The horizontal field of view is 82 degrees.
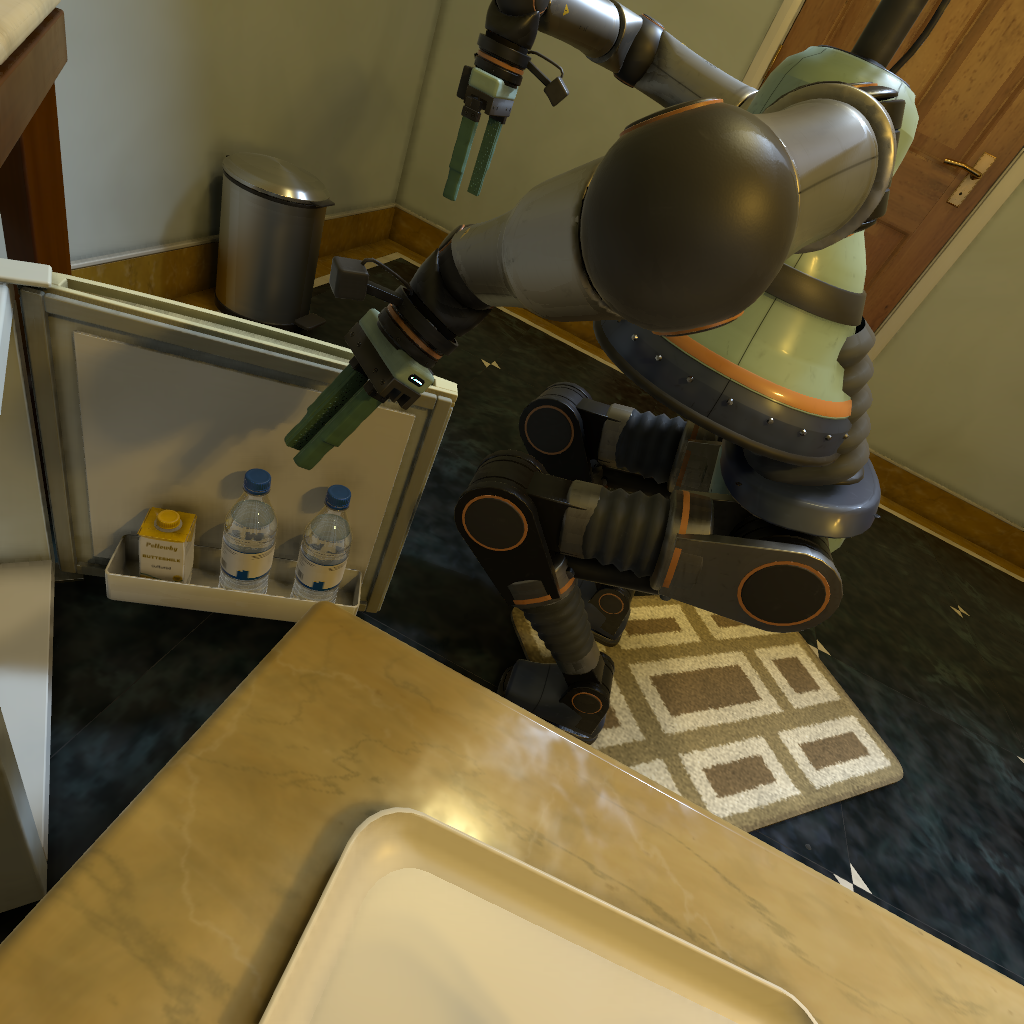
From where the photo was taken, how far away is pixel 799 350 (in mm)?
604

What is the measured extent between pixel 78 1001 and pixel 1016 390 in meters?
2.767

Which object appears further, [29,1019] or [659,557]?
[659,557]

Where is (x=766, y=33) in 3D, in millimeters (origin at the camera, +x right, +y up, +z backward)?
(790, 1485, -1832)

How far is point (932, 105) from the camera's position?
179.2 centimetres

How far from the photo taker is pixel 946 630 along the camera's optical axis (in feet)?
5.804

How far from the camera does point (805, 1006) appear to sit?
1.057 ft

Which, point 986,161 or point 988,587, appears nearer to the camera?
point 986,161

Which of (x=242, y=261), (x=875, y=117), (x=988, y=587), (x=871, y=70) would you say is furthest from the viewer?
(x=988, y=587)

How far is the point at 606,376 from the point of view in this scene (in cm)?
226.4

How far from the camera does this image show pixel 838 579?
26.88 inches

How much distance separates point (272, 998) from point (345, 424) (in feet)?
1.335

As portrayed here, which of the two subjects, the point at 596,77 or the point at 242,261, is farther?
the point at 596,77

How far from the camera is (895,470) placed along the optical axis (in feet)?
7.675

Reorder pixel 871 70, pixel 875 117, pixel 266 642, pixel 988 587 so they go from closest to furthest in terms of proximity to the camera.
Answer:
pixel 875 117 < pixel 871 70 < pixel 266 642 < pixel 988 587

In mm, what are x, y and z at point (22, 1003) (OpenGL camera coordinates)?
(-183, -183, -220)

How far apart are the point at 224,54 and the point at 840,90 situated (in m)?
1.530

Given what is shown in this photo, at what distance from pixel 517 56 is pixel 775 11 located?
163.3 cm

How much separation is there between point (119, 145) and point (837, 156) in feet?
4.839

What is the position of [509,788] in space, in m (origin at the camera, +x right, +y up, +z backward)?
(-0.001, -0.165, -0.352)

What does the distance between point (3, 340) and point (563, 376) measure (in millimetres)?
1738

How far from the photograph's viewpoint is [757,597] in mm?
722

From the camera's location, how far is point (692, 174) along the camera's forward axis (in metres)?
0.209
